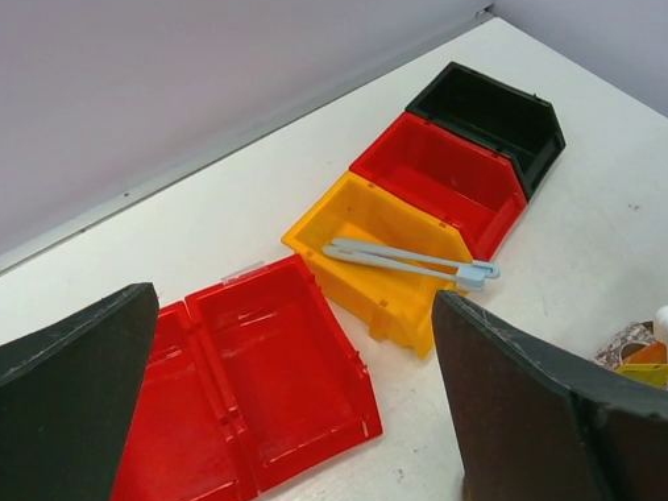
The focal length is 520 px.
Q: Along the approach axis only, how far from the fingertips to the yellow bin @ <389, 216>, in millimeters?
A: Approximately 301 mm
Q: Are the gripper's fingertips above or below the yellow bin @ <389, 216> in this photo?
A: Below
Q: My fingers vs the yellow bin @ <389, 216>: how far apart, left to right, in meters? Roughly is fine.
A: 0.09 m to the right
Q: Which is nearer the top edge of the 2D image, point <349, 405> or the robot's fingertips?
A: The robot's fingertips
